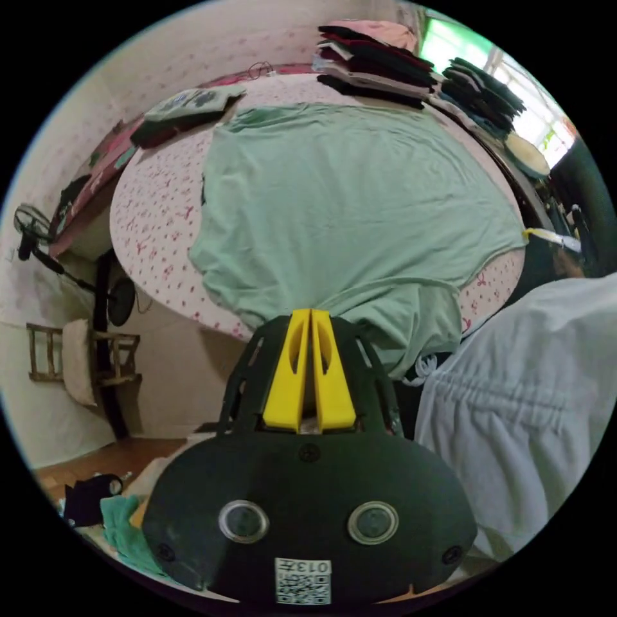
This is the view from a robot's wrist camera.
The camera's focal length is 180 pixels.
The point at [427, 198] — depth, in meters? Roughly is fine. 0.25
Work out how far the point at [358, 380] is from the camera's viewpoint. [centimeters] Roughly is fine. 7
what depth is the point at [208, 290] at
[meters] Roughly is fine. 0.21
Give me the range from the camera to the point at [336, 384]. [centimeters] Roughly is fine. 7
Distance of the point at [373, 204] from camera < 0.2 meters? No
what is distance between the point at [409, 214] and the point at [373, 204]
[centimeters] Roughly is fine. 6
